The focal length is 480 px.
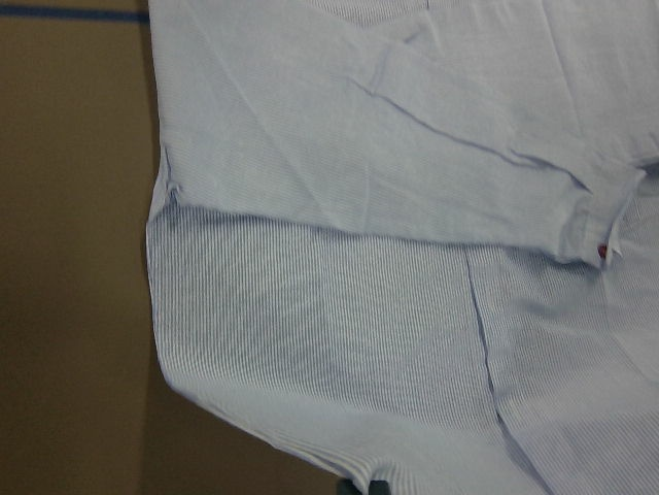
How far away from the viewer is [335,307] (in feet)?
1.257

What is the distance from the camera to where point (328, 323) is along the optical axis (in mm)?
378

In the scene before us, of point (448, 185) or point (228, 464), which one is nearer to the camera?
point (228, 464)

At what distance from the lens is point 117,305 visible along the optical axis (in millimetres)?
357

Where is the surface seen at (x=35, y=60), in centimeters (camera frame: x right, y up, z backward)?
(-23.1, 14.9, -37.4)

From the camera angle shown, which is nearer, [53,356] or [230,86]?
[53,356]

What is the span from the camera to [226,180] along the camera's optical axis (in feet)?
1.260

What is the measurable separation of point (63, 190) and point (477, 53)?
0.384 meters

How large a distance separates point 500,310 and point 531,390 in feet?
0.237

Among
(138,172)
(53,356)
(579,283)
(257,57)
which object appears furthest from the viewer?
(579,283)

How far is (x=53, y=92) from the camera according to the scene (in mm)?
372

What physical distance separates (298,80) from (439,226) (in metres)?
0.176

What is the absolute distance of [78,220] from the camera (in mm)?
361

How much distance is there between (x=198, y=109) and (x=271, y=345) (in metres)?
0.199

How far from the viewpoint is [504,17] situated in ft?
1.564

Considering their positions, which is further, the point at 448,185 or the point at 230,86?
the point at 448,185

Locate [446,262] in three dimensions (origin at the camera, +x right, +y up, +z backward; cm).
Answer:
(10.1, -1.0, -41.5)

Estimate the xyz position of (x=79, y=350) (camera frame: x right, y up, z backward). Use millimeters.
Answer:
(-181, -72, -346)

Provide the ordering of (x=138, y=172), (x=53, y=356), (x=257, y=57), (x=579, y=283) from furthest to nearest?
(x=579, y=283) > (x=257, y=57) > (x=138, y=172) > (x=53, y=356)

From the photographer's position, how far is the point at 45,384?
33.8 cm

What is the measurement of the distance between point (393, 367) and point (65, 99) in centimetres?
33.5

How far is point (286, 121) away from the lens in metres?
0.404

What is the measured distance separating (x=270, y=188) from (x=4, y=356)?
0.742ft
